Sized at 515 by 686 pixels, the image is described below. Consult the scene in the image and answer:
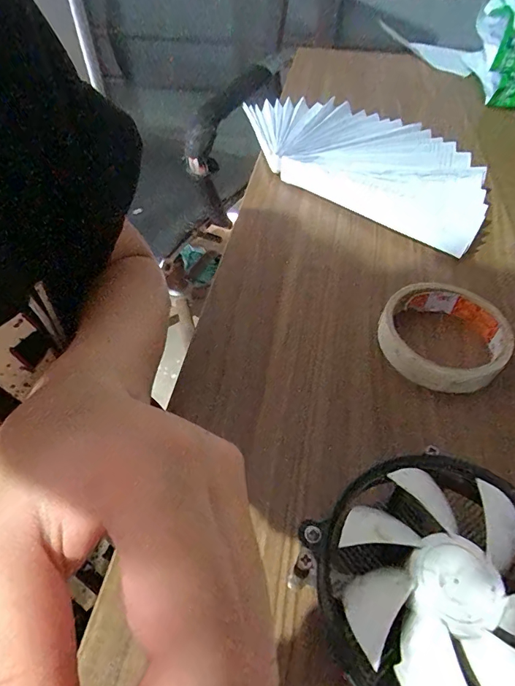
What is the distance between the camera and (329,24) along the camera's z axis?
1.180m

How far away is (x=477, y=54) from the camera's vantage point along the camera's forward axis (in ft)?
2.388

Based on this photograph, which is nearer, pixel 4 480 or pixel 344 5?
pixel 4 480

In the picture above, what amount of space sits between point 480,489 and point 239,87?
1.011 meters

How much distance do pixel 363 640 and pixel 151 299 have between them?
239 mm

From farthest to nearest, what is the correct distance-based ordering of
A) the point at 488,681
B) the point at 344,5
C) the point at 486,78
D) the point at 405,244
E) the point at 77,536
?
the point at 344,5 > the point at 486,78 > the point at 405,244 > the point at 488,681 > the point at 77,536

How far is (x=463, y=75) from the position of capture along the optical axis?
760 mm

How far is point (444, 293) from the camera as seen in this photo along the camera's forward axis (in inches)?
12.30

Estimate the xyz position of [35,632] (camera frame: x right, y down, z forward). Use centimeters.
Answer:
(-4.5, 5.8, 8.2)

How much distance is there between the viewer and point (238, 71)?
0.902 m

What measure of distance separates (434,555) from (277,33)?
39.51 inches

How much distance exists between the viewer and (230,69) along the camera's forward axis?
3.028ft

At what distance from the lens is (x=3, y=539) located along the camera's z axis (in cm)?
9.3

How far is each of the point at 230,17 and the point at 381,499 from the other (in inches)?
42.96

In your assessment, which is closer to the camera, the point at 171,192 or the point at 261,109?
the point at 261,109

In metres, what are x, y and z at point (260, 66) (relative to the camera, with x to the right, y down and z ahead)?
(0.006, -0.559, 0.825)

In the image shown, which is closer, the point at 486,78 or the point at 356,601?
the point at 356,601

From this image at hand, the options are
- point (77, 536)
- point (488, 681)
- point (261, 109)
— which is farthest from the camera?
point (261, 109)

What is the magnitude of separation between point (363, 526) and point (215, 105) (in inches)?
45.56

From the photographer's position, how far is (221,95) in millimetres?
1010

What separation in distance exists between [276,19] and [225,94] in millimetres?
211

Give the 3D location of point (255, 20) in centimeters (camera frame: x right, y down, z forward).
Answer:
(-0.5, -70.0, 88.2)

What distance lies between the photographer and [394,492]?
0.170 meters
